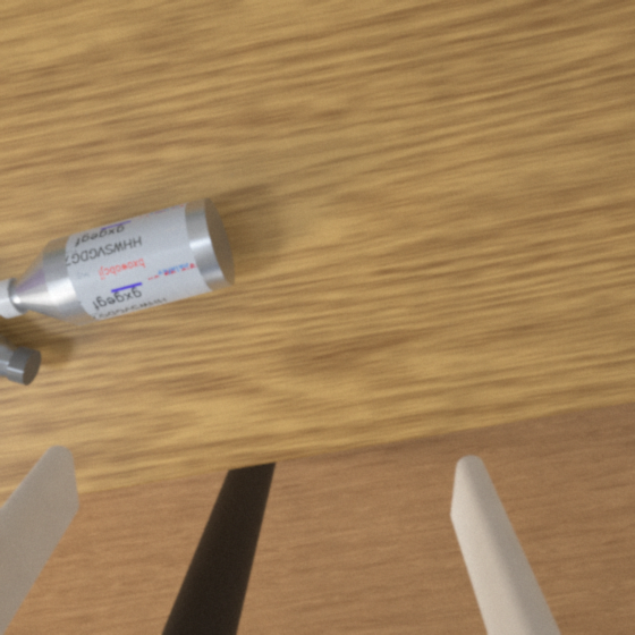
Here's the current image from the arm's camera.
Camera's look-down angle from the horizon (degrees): 80 deg
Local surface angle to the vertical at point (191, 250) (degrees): 89 deg
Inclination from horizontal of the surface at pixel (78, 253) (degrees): 33 deg
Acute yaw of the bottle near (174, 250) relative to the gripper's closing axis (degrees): 16 deg
